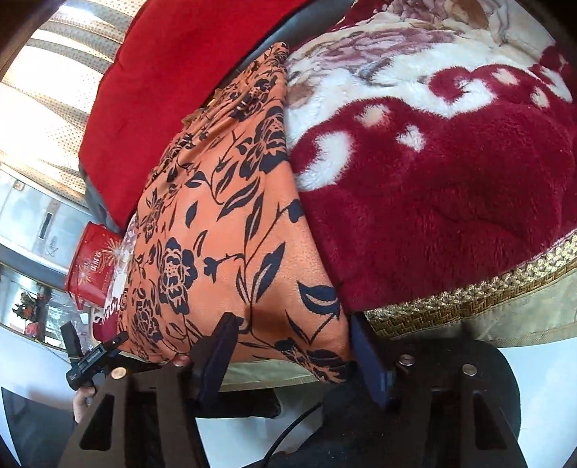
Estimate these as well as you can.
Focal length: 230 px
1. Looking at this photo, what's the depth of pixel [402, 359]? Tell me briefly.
The camera is 2.4 inches from pixel [402, 359].
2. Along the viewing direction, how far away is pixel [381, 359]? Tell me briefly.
I'd say 2.4 inches.
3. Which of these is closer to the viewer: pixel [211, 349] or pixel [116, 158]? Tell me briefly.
It's pixel [211, 349].
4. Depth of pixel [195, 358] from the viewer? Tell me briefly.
2.7 inches.
